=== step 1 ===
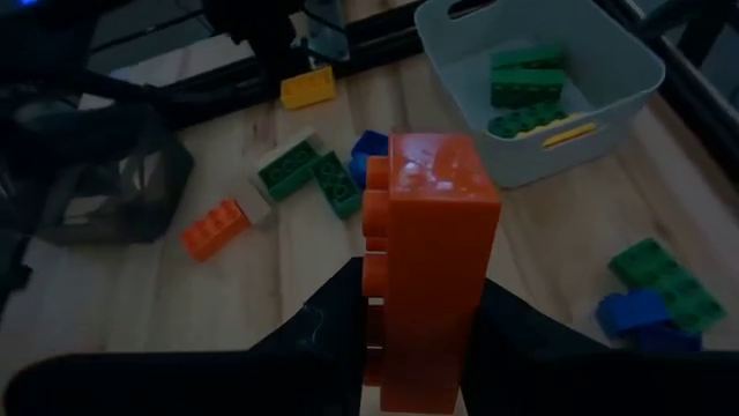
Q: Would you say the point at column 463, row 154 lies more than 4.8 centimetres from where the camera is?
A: Yes
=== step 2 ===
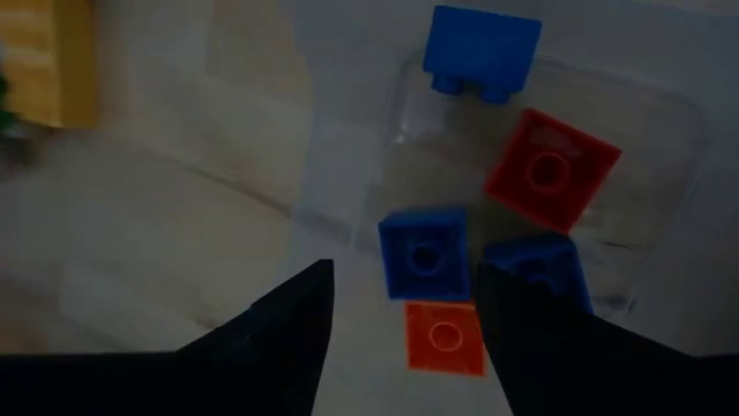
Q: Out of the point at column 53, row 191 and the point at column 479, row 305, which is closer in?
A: The point at column 479, row 305
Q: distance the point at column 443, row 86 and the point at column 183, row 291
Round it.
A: 18 centimetres
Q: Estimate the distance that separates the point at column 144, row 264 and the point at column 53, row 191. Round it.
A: 7 centimetres
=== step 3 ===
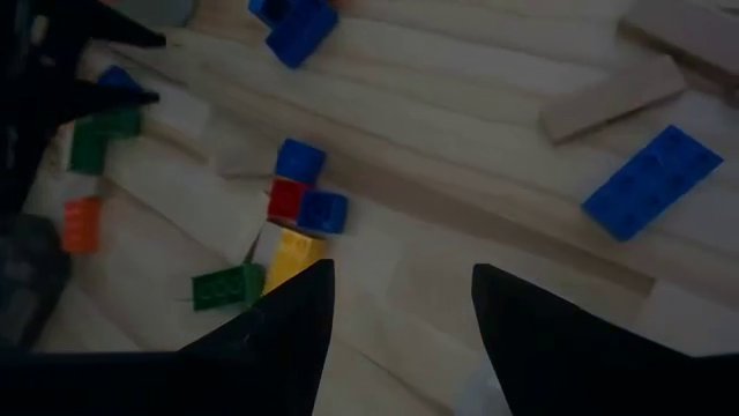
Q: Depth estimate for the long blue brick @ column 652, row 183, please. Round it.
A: 21 centimetres
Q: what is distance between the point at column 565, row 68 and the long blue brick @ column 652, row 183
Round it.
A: 10 centimetres
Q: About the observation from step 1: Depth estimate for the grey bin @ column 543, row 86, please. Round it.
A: 35 centimetres
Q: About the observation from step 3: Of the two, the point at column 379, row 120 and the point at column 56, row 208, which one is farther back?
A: The point at column 56, row 208
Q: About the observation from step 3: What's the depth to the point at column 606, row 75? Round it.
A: 25 centimetres
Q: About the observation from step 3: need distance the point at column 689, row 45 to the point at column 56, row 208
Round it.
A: 70 centimetres
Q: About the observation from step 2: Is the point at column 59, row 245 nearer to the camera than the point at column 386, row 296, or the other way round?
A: The point at column 386, row 296
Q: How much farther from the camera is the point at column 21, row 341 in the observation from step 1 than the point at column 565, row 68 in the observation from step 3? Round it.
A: 13 centimetres
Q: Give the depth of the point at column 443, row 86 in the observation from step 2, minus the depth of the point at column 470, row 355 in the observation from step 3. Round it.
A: -13 centimetres
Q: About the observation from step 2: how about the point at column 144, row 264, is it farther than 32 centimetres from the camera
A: No
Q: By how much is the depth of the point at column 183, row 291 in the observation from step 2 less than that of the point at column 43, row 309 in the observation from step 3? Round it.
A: 26 centimetres
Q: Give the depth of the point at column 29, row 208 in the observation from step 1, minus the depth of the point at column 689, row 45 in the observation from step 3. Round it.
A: 21 centimetres
